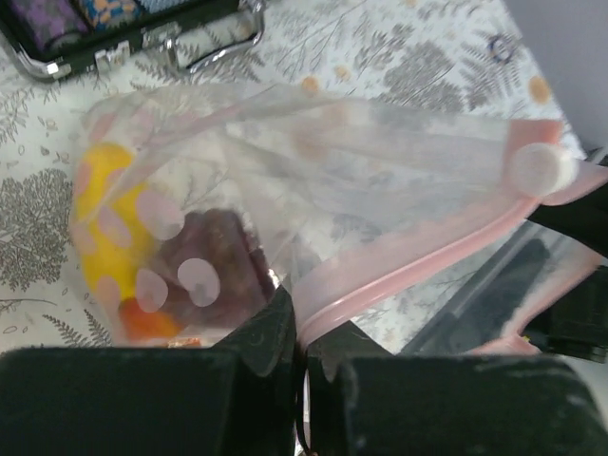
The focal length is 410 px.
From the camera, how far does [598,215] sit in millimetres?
189

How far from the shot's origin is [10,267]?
0.306 m

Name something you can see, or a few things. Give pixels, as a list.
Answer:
- pink zipper (397,280)
- yellow citrus (104,237)

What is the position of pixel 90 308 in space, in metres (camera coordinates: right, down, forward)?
(-0.169, 0.064, 0.323)

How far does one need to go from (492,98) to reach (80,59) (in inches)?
18.42

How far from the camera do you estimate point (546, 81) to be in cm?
57.4

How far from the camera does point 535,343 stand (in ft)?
1.343

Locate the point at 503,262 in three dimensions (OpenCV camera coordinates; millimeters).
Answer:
(245, 43, 495)

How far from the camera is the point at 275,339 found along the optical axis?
8.6 centimetres

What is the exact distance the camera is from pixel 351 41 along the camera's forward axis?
1.473 feet

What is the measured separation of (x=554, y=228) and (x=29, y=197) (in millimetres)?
359

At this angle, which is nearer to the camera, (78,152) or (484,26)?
(78,152)

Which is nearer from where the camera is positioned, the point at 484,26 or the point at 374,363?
the point at 374,363

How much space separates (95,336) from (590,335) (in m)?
0.420

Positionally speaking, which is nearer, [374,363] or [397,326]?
[374,363]

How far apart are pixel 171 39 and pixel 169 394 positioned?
14.48 inches

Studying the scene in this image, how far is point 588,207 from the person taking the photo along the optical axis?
0.620 ft

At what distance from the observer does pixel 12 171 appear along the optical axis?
0.313 meters
